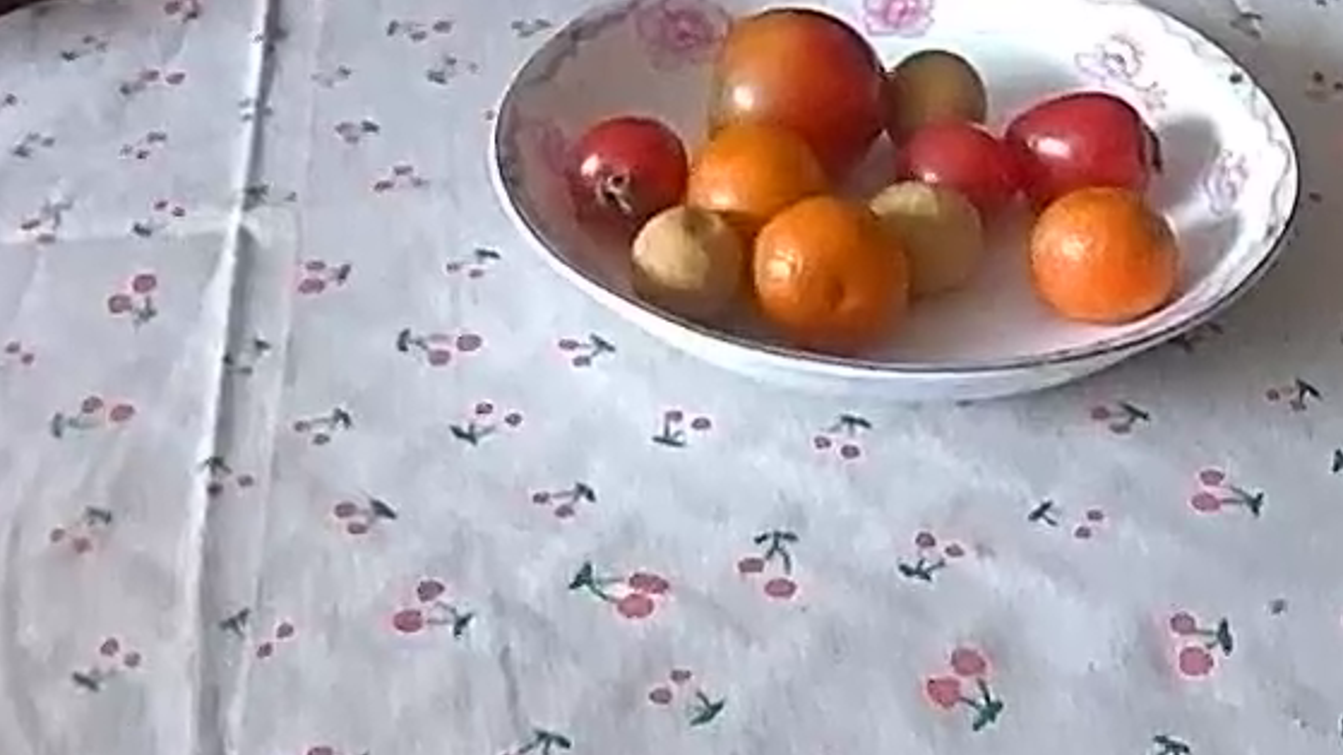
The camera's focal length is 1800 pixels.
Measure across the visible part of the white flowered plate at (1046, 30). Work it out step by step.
True size ≈ 17.9 cm
Edge pixels: (496, 176), (1298, 176)
Size in pixels = 1298 - 496 = 802 px
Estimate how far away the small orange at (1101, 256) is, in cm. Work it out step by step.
True size ≈ 3.2 cm
Edge pixels: (1029, 256), (1178, 256)
Size in pixels = 1178 - 1029 = 149 px
Distance = focal length · true size / size in pixels = 1800 · 3.2 / 149 = 38.7 cm
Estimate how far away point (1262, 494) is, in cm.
36.1
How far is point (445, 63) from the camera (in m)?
0.486
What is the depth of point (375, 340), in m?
0.393
